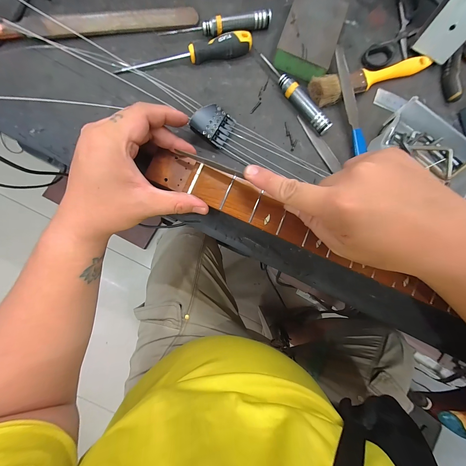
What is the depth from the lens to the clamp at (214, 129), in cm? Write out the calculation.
Edges: (195, 111), (229, 137)
Actual size across the view: about 5.2 cm
Size in the image = sqrt((229 - 195)^2 + (137 - 111)^2) = 43 px
Focal length: about 210 px
Depth = focal length * actual size / size in the image = 210 * 5.2 / 43 = 25.4 cm
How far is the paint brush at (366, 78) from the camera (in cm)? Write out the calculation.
Edges: (307, 88), (432, 63)
Actual size across the view: about 17.0 cm
Size in the image = sqrt((432 - 307)^2 + (88 - 63)^2) = 127 px
Depth = focal length * actual size / size in the image = 210 * 17.0 / 127 = 28.1 cm
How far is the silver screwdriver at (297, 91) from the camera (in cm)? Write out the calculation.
Edges: (259, 54), (327, 130)
Actual size across the view: about 13.0 cm
Size in the image = sqrt((327 - 259)^2 + (130 - 54)^2) = 102 px
Depth = focal length * actual size / size in the image = 210 * 13.0 / 102 = 26.8 cm
